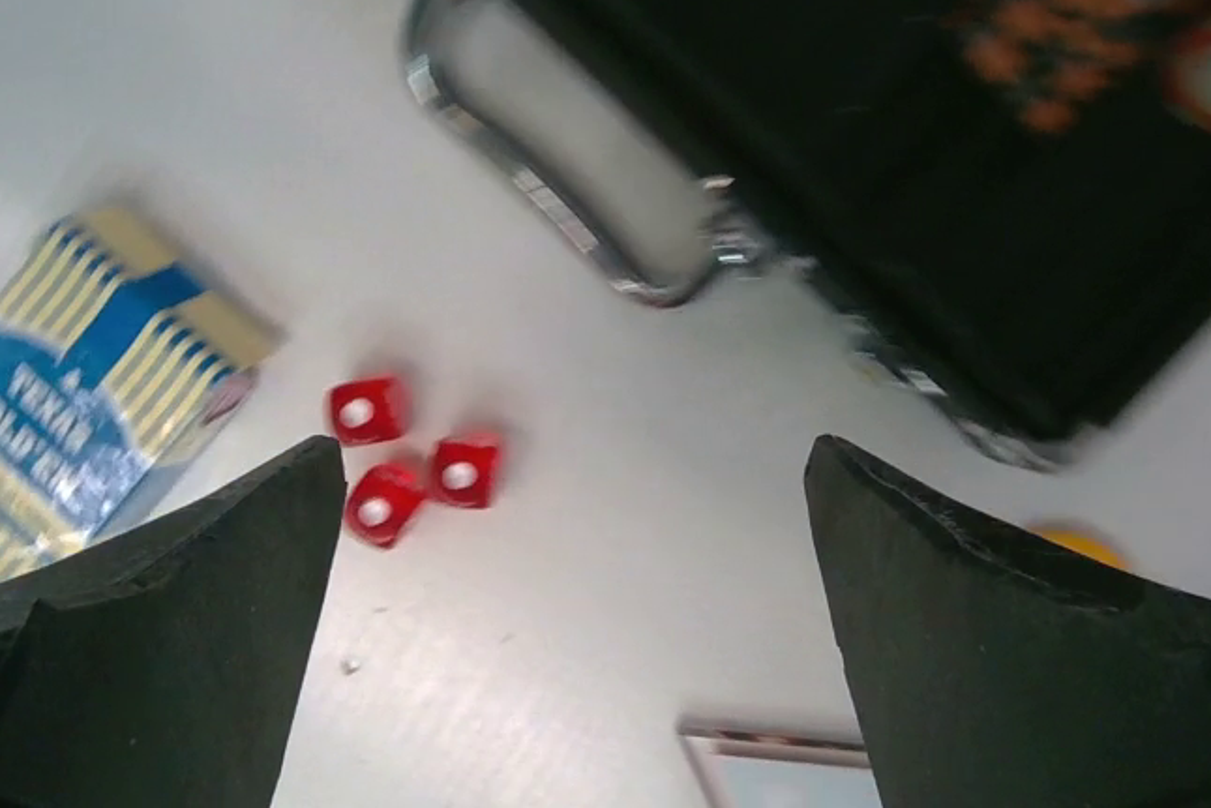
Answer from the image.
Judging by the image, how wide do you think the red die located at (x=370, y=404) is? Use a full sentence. For the red die located at (x=370, y=404), the width is 2.2cm.
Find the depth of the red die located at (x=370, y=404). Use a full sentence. From the viewpoint of this photo, the red die located at (x=370, y=404) is 21.9cm away.
